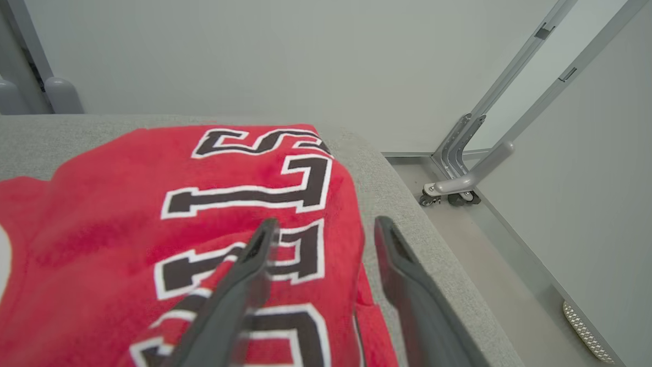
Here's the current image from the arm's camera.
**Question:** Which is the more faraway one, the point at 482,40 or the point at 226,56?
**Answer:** When the point at 482,40 and the point at 226,56 are compared by camera distance, the farther is the point at 482,40.

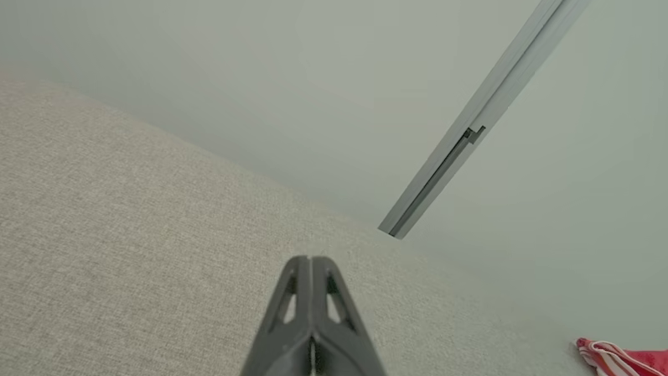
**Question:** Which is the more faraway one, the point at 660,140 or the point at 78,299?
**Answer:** When the point at 660,140 and the point at 78,299 are compared by camera distance, the farther is the point at 660,140.

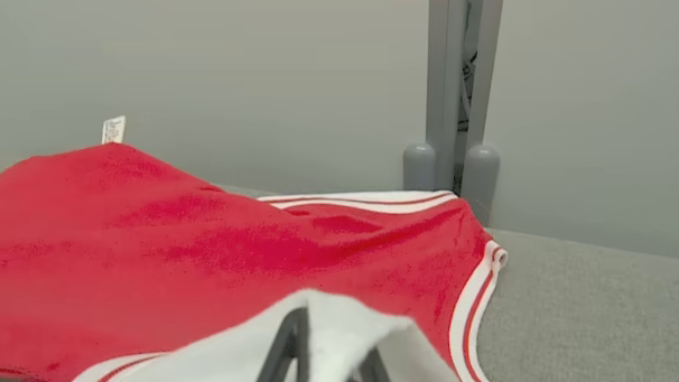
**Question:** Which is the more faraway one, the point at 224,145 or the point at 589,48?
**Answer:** When the point at 224,145 and the point at 589,48 are compared by camera distance, the farther is the point at 224,145.

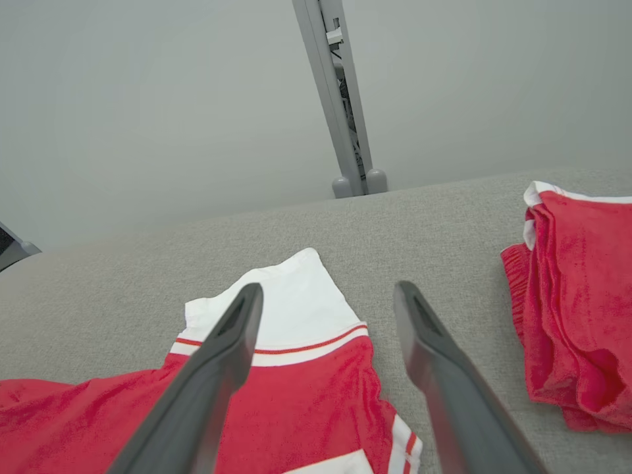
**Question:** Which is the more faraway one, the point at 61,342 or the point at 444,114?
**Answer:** When the point at 61,342 and the point at 444,114 are compared by camera distance, the farther is the point at 444,114.

